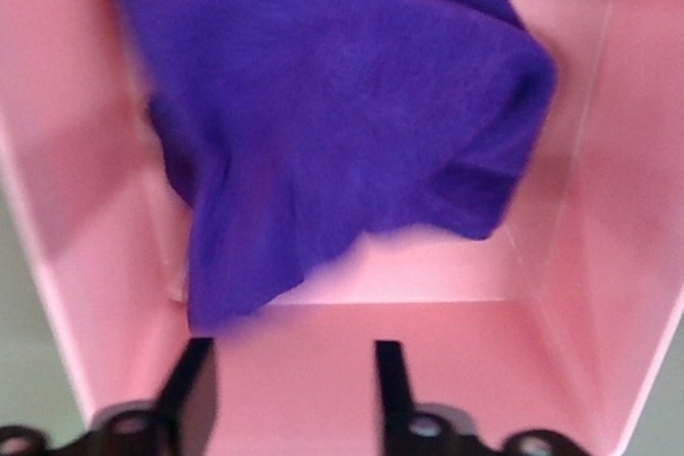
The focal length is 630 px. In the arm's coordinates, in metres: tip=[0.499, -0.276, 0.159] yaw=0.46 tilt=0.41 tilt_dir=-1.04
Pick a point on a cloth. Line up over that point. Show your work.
Cloth: pixel (353, 81)
Spot straight below the gripper: (303, 127)
Gap right in the picture ≈ 0.021 m
Gap up in the picture ≈ 0.021 m
Picture right, in the arm's axes = (cos(yaw), sin(yaw)) = (cos(0.46), sin(0.46)) = (0.896, 0.444)
Picture up, in the arm's axes = (-sin(yaw), cos(yaw)) = (-0.444, 0.896)
Move = gap right × picture right + gap up × picture up = 0.021 × (0.896, 0.444) + 0.021 × (-0.444, 0.896) = (0.009, 0.028) m
Target = tip + move = (0.499, -0.276) + (0.009, 0.028) = (0.508, -0.248) m
Length of the move = √(0.009² + 0.028²) = 0.029 m
Already lined up (within 0.02 m)? 0.029 ≥ 0.02, so no
